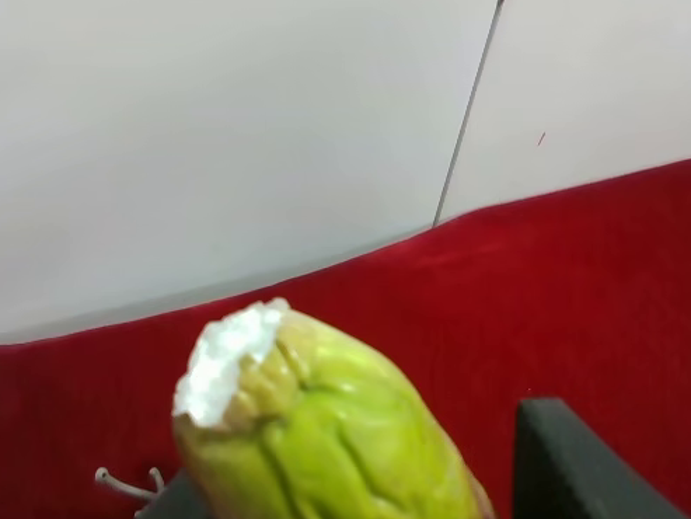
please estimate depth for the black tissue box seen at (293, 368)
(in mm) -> No black tissue box in view, so I can't say.
